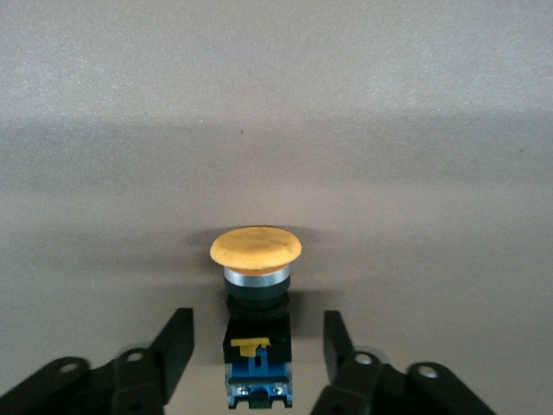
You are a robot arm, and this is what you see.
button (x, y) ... (255, 285)
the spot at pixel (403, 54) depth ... 0.14 meters
